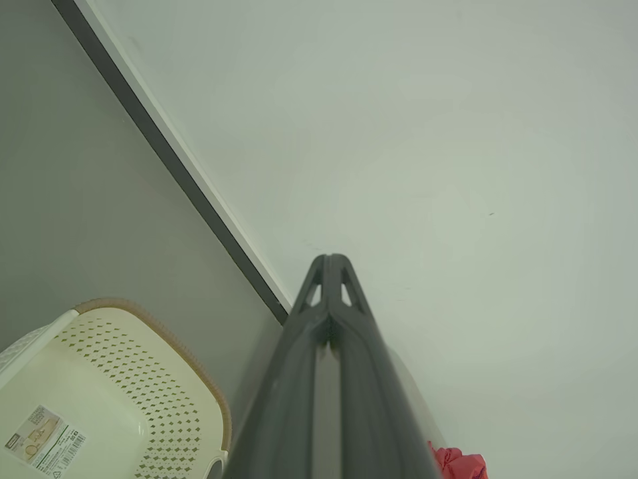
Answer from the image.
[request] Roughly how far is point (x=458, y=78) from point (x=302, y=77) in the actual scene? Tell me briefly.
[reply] Point (x=458, y=78) and point (x=302, y=77) are 26.1 cm apart.
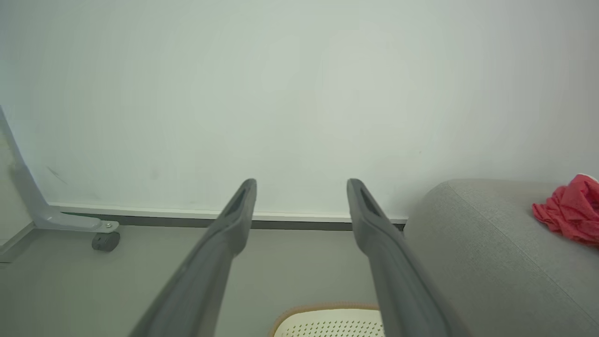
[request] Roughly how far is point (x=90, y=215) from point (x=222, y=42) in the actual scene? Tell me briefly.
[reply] Point (x=90, y=215) and point (x=222, y=42) are 65.1 cm apart.
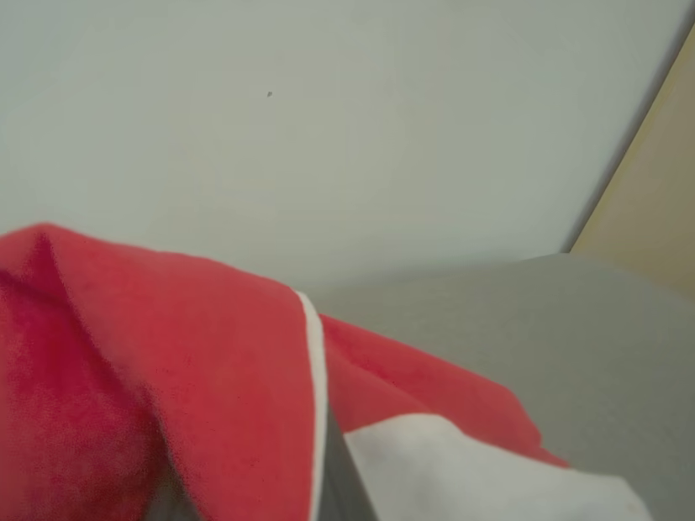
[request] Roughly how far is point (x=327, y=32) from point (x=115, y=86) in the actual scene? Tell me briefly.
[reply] Point (x=327, y=32) and point (x=115, y=86) are 20.7 cm apart.
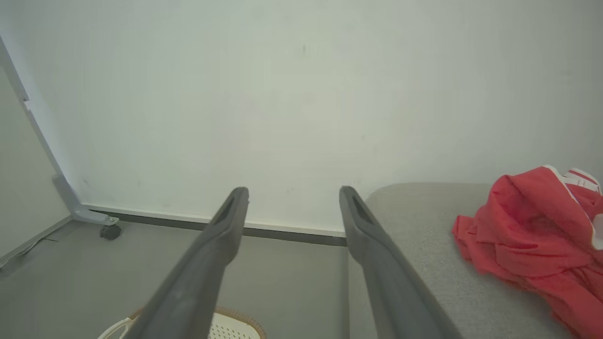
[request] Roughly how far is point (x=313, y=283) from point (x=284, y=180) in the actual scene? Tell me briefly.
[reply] Point (x=313, y=283) and point (x=284, y=180) are 31.6 cm apart.
